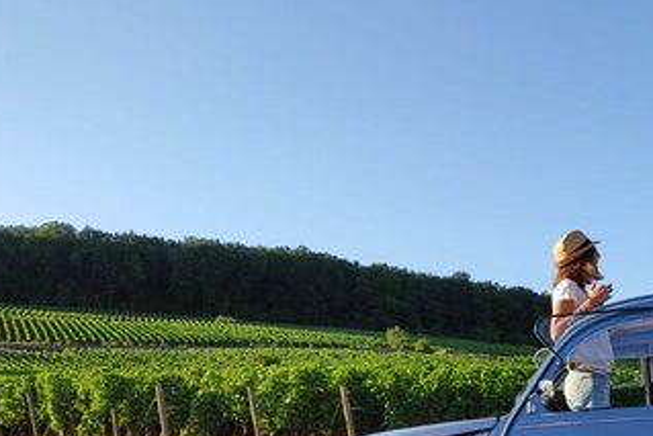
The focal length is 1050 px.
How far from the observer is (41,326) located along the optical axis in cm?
7500

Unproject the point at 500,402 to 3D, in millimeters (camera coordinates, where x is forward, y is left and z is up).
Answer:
(17882, -3000, -3198)

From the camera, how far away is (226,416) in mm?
16945

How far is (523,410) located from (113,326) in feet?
238

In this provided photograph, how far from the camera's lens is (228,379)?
1777 centimetres

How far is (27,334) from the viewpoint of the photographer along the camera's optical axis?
233 ft

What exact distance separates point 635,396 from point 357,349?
57.7 m

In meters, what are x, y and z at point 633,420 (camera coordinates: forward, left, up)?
(5.14, -1.55, -1.03)

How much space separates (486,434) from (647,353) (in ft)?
3.15

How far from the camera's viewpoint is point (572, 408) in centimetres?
531

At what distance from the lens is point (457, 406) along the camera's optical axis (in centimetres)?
1738

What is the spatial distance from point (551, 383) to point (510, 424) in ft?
1.02

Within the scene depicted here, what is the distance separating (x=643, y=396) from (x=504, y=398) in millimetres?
12859

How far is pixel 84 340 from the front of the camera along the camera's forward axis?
66.8m

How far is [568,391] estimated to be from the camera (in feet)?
17.6

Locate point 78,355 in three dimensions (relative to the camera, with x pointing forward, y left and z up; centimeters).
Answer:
(5640, 1261, -717)

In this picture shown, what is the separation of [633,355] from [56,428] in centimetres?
1574

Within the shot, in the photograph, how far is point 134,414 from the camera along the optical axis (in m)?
17.6
